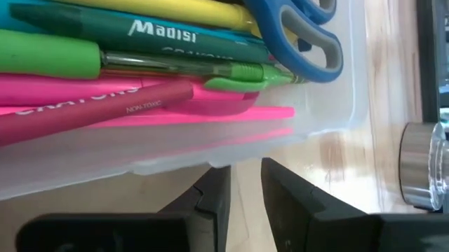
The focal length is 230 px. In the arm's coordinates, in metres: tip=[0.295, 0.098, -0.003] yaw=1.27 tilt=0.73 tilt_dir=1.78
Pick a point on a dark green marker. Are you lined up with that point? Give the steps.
Dark green marker: pixel (123, 31)
Spot straight below the gripper: (226, 161)
Gap right in the picture ~ -0.056 m
Gap up in the picture ~ 0.049 m
Picture right, in the arm's axes = (cos(yaw), sin(yaw)) = (cos(1.27), sin(1.27)) = (0.296, 0.955)
Picture up, in the arm's axes = (-sin(yaw), cos(yaw)) = (-0.955, 0.296)
Move = gap right * picture right + gap up * picture up = -0.056 * (0.296, 0.955) + 0.049 * (-0.955, 0.296) = (-0.063, -0.039) m
Goal = tip + move = (0.295, 0.098) + (-0.063, -0.039) = (0.232, 0.059) m
Distance to move = sqrt((-0.063)**2 + (-0.039)**2) = 0.074 m
Lined up (within 0.02 m)? 0.074 >= 0.02, so no
